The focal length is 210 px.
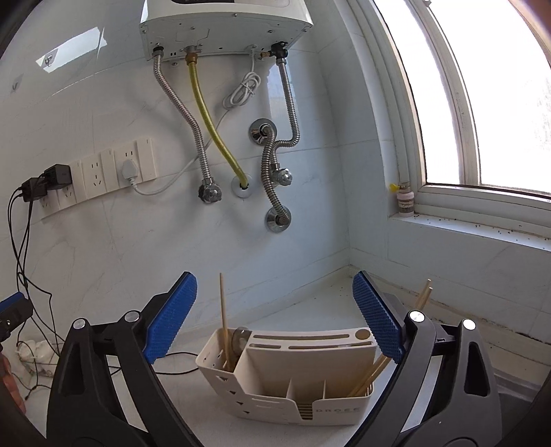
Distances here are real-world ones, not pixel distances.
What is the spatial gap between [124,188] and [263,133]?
1.056 feet

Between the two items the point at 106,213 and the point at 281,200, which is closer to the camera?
the point at 106,213

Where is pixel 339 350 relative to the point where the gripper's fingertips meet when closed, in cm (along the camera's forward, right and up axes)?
(6.6, 7.3, -11.4)

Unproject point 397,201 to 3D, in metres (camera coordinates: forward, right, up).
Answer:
(0.458, 0.304, 0.039)

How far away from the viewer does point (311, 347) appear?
0.211m

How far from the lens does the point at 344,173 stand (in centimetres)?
56.2

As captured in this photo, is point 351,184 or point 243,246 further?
point 351,184

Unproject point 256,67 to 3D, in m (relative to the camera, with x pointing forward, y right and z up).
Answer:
(0.423, -0.042, 0.366)

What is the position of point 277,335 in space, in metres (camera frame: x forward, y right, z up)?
(0.240, 0.005, -0.150)

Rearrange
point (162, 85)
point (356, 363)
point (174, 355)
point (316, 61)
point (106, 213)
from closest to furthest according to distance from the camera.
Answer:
point (356, 363), point (162, 85), point (106, 213), point (174, 355), point (316, 61)

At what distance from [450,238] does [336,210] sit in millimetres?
327

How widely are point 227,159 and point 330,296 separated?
44.7cm

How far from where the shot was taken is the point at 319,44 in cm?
45.6

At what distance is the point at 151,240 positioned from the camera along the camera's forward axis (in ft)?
1.289

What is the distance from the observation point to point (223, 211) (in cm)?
45.1

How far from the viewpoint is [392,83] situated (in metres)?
0.384

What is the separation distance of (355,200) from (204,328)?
0.521 m

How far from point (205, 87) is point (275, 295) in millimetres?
540

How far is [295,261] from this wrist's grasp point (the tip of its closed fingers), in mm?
428

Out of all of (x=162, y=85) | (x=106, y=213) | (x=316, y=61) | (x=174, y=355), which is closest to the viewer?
(x=162, y=85)

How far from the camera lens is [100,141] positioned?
31.1 cm

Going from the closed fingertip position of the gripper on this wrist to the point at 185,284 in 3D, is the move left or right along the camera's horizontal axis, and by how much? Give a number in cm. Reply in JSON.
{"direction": "left", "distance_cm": 4.5}

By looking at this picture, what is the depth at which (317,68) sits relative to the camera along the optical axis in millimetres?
490

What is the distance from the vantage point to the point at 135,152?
1.137ft

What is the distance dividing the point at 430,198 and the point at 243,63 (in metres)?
0.548

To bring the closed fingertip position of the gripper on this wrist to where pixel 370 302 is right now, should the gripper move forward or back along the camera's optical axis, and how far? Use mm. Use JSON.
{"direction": "back", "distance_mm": 38}

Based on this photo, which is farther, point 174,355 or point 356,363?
point 174,355
